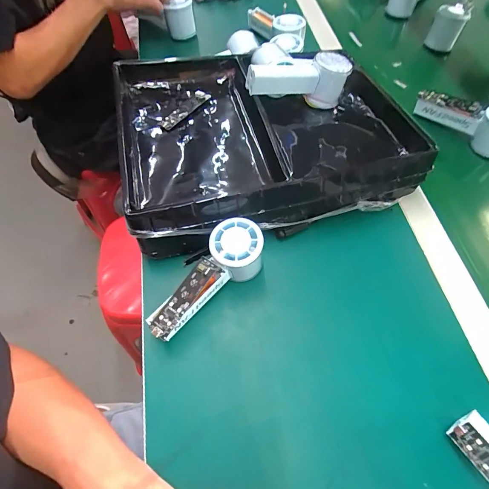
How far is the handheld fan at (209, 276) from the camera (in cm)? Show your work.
Edge pixels: (254, 222), (165, 341)
Real size ≈ 16.3 cm
Apparent size = √((254 − 165)² + (341 − 222)²) = 149 px
Focal length ≈ 320 px
Depth = focal length × real size ÷ apparent size = 320 × 16.3 ÷ 149 = 35.0 cm
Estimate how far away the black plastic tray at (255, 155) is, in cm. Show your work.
Edge pixels: (120, 169), (437, 148)
Real size ≈ 44.6 cm
Apparent size = √((437 − 120)² + (169 − 148)²) = 318 px
Depth = focal length × real size ÷ apparent size = 320 × 44.6 ÷ 318 = 44.9 cm
